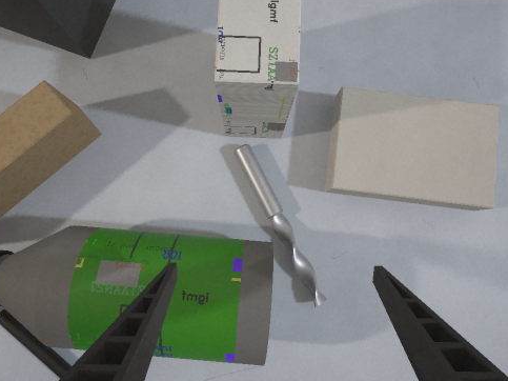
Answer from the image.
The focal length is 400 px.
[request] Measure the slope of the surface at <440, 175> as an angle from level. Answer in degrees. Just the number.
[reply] 0
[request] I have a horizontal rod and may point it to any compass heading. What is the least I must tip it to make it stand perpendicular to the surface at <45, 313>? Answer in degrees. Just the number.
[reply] 73
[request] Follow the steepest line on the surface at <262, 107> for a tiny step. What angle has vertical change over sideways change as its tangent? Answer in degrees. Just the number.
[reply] 90
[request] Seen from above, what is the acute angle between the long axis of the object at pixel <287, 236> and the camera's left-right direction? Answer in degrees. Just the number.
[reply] 63
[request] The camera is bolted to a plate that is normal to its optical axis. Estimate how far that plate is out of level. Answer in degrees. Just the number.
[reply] 7
